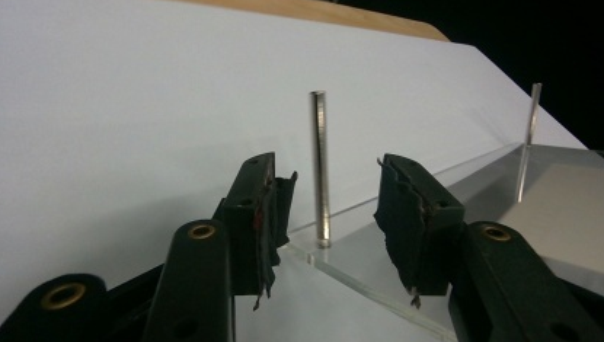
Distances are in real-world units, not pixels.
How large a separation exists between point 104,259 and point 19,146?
58 mm

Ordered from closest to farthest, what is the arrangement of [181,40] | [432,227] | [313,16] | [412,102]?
[432,227] → [181,40] → [412,102] → [313,16]

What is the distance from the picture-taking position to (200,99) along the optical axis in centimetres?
18.0

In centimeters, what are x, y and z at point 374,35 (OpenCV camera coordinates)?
(8.7, -16.2, 37.5)

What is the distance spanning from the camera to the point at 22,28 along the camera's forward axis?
154mm

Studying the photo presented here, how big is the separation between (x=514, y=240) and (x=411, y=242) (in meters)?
0.023

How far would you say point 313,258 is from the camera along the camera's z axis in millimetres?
143

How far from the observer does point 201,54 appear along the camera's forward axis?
20.5cm

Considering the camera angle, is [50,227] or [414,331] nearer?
[50,227]

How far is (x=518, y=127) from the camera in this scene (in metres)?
0.398

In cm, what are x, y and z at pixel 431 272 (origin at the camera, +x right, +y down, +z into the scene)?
(3.2, 2.5, 7.8)

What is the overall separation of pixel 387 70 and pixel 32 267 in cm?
31.6

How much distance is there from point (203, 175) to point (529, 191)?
27.1 centimetres

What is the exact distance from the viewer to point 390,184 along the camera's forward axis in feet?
0.314

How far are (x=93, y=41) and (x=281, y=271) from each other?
0.522ft

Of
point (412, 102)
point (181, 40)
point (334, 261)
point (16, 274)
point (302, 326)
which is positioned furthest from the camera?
point (412, 102)

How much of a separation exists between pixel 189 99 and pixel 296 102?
0.074m

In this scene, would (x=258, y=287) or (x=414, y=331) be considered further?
(x=414, y=331)

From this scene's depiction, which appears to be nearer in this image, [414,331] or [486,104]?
[414,331]

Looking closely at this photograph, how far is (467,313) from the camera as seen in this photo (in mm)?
67

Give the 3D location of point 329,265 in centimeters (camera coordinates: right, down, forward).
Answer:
(1.3, 4.3, 14.3)

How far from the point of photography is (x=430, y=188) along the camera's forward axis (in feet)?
0.269

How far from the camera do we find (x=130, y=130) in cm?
14.7
